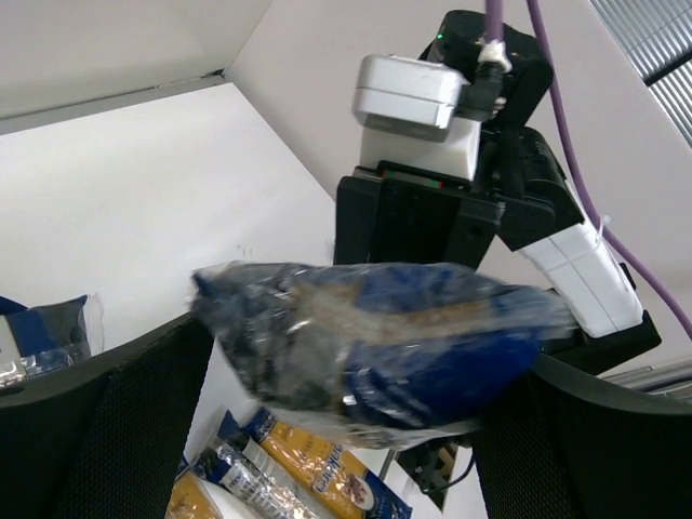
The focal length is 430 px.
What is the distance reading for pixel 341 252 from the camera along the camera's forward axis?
230 mm

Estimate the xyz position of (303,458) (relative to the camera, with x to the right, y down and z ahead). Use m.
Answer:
(-0.056, 0.258, 0.558)

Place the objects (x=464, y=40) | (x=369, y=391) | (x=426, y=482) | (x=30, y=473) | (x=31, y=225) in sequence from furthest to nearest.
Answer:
(x=426, y=482) > (x=31, y=225) > (x=464, y=40) > (x=369, y=391) > (x=30, y=473)

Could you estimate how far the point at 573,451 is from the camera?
66 millimetres

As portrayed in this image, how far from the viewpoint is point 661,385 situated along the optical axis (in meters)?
0.817

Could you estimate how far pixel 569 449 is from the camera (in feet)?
0.222

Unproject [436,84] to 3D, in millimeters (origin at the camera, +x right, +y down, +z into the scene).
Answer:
(36, -70, 167)

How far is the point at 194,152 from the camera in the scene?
72.1 cm

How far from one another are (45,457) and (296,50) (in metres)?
0.879

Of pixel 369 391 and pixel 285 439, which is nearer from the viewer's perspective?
pixel 369 391

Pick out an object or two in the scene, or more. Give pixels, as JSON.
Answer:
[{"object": "clear-wrapped packet", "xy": [433, 325]}]

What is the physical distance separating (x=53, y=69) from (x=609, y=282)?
27.54 inches

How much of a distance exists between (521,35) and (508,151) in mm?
67

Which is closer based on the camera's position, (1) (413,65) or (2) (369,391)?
(2) (369,391)

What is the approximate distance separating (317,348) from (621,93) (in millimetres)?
740

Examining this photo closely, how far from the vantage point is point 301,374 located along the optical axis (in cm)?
9.3

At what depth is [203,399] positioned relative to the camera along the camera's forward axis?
0.536m

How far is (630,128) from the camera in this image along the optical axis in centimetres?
64.9
